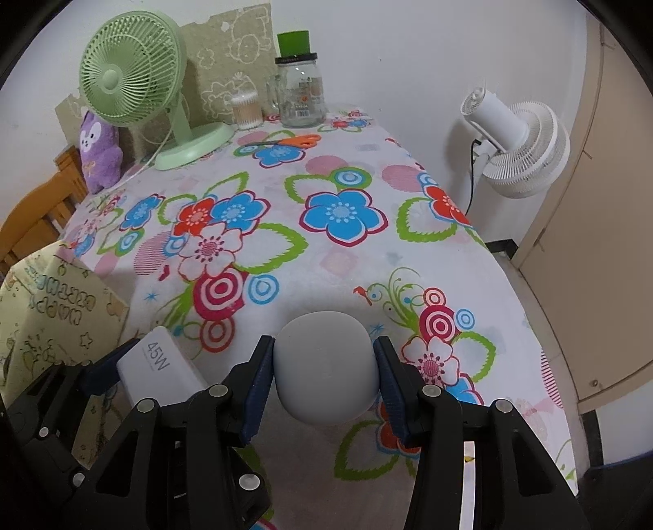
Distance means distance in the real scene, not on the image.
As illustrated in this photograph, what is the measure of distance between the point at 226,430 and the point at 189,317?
0.138 meters

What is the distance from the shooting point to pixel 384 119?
517 mm

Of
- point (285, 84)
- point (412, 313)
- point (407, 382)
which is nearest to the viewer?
point (407, 382)

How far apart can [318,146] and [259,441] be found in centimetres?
35.8

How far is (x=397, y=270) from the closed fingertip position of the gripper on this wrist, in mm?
91

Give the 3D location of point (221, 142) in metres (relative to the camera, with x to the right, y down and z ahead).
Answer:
(-0.185, -0.247, 0.378)

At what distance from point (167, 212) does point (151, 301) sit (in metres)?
0.139

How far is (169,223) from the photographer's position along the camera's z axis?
0.252 m

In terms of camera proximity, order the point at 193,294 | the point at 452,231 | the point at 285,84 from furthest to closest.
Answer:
the point at 285,84, the point at 452,231, the point at 193,294

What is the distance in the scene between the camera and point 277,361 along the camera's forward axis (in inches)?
4.17

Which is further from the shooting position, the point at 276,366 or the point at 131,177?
the point at 131,177

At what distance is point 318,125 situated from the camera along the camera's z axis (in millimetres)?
390

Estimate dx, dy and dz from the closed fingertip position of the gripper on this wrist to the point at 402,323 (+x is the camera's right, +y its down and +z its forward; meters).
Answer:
(0.051, -0.007, 0.032)

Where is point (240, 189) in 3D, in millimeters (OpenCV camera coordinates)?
(-100, -106, 274)

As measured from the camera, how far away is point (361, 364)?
4.01 inches

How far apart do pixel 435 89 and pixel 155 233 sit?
2.193 ft

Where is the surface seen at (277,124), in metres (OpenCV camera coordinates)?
(-0.090, -0.297, 0.413)

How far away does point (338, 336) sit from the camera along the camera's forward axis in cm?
10.9

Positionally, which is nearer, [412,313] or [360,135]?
[412,313]

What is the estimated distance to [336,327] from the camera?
11.2 centimetres

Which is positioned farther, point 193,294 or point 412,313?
point 193,294

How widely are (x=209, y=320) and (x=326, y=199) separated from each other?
0.160m

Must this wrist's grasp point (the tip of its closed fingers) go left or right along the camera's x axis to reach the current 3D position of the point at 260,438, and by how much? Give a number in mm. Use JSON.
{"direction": "left", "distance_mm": 39}

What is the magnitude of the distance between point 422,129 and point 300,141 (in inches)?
15.94

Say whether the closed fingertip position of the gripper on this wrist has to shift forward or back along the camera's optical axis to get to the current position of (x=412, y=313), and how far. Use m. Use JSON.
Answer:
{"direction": "forward", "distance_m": 0.036}

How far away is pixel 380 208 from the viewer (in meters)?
0.233

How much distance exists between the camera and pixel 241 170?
305mm
